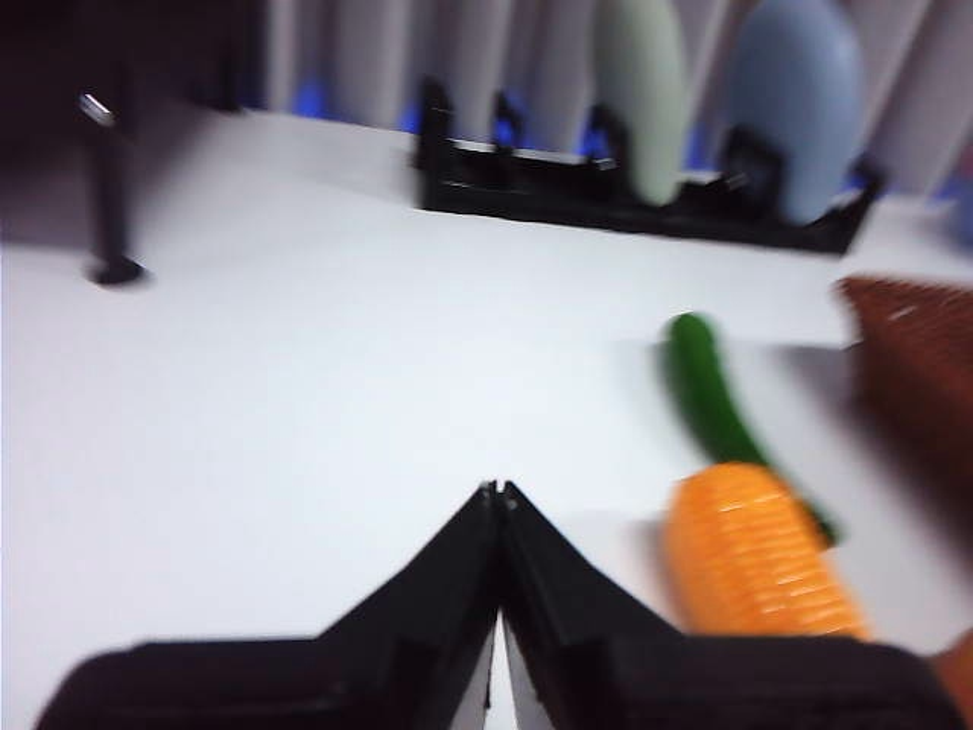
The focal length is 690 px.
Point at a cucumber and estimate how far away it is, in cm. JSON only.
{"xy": [715, 405], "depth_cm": 35.4}
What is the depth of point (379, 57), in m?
0.696
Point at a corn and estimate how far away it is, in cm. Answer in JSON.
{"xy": [760, 554], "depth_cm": 23.2}
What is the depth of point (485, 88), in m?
0.735
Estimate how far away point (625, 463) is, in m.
0.331
